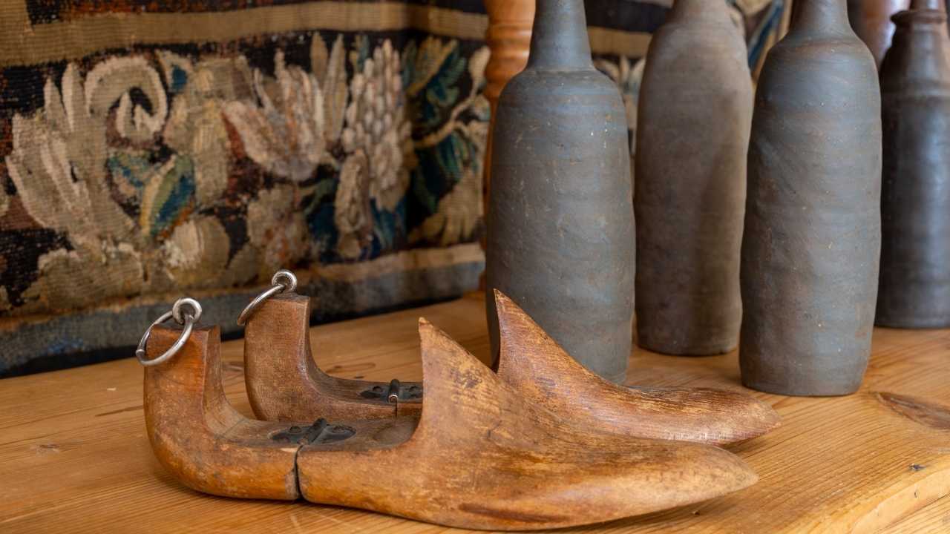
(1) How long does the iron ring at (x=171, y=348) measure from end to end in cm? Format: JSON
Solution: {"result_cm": 3}
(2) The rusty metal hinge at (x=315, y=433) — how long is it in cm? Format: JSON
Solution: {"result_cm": 4}
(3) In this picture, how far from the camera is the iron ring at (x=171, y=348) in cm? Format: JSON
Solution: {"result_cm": 60}
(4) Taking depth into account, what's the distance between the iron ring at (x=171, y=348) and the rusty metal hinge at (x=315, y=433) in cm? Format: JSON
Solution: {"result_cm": 7}
